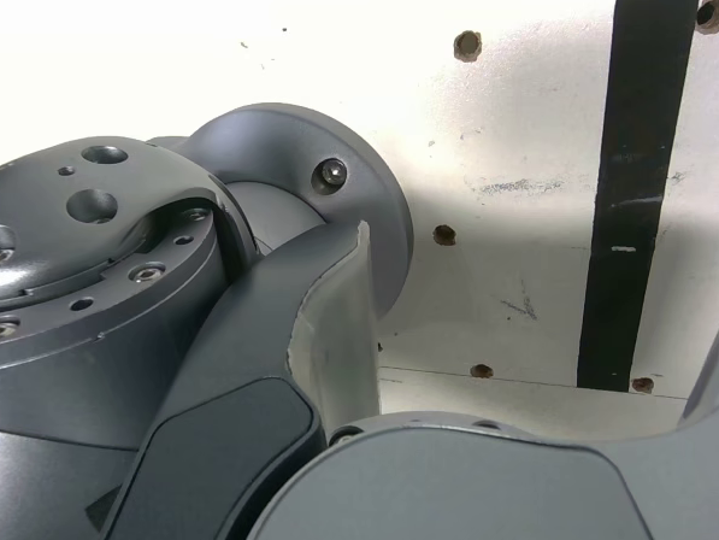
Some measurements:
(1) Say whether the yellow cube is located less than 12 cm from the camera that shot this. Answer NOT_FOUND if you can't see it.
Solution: NOT_FOUND
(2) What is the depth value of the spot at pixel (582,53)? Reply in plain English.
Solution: Around 13.6 cm.
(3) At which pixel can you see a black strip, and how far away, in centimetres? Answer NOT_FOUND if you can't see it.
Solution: (632,185), 15.1 cm
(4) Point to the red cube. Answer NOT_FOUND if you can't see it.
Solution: NOT_FOUND
